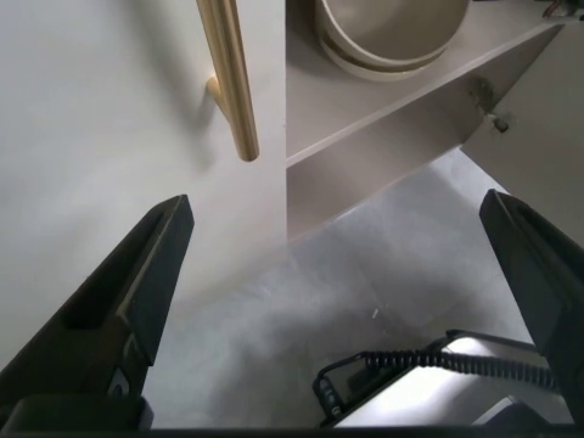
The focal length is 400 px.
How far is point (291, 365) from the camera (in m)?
0.715
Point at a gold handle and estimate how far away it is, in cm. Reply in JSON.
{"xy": [228, 86], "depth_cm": 15.7}
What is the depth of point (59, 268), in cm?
25.9
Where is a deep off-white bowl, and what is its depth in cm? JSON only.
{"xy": [392, 34], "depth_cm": 42.8}
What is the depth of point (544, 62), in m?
0.509
